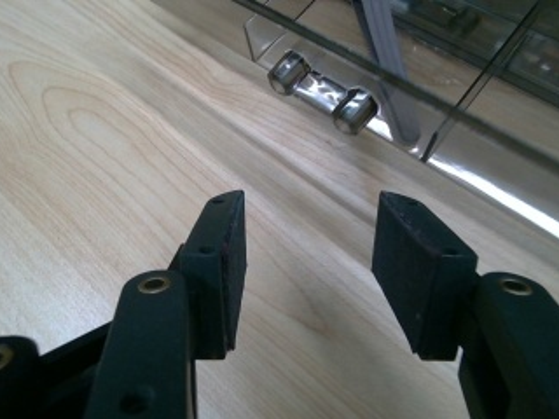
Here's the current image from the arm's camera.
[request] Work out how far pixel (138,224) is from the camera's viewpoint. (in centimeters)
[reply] about 15.0 cm
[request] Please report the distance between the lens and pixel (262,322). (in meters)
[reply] about 0.131 m
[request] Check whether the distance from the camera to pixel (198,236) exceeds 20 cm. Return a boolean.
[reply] false
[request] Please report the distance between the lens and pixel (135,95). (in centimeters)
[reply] about 17.8 cm
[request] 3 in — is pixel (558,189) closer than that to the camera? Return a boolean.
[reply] false
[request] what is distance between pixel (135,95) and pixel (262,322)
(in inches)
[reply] about 4.8 in
